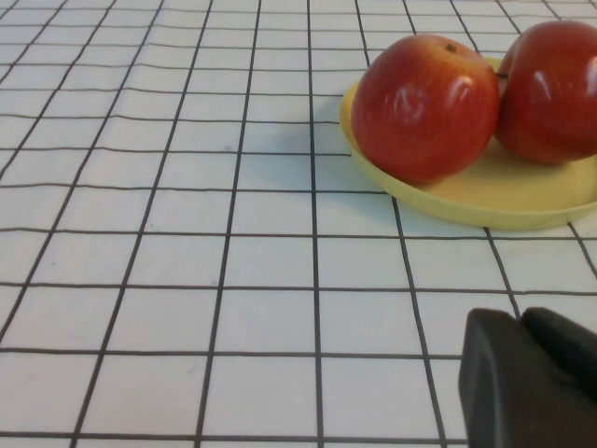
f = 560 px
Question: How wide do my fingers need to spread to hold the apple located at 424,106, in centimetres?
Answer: I'd estimate 7.8 cm.

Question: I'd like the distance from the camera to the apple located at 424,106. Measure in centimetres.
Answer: Estimated at 29.4 cm.

